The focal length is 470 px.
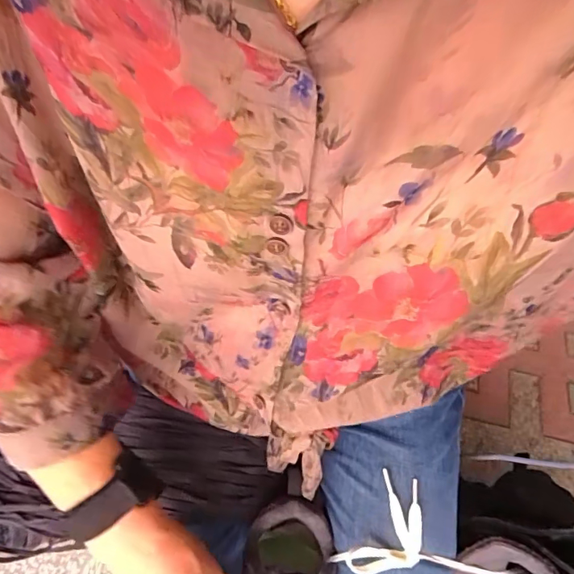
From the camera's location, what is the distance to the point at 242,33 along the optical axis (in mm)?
169

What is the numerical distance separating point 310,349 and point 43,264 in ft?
0.55

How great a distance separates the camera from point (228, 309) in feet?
1.03

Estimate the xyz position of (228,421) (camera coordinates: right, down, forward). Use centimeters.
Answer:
(-4.6, 10.5, 36.6)

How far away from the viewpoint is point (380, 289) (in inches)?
10.23

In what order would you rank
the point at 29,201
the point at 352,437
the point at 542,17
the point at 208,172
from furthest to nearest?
the point at 352,437 > the point at 29,201 > the point at 208,172 > the point at 542,17

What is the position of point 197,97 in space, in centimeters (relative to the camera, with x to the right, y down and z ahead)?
(-3.6, -7.6, 18.9)

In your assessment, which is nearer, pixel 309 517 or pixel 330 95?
pixel 330 95

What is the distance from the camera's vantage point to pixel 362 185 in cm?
21.4

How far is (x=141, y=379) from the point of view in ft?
1.33

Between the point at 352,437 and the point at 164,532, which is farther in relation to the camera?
the point at 352,437

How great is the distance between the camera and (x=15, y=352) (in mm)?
268

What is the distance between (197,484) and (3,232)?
258 millimetres

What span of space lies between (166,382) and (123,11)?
0.966ft

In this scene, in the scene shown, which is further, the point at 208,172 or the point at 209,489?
the point at 209,489

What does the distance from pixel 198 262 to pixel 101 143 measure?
7.2cm

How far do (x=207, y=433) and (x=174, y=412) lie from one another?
0.04 metres

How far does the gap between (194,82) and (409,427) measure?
359mm

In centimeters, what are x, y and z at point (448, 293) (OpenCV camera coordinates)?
(8.2, 0.4, 24.0)

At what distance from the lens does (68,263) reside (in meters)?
0.28

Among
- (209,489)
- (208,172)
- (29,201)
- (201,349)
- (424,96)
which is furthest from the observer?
(209,489)

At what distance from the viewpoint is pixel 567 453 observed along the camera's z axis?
0.89m

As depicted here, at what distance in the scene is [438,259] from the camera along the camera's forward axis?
232 millimetres
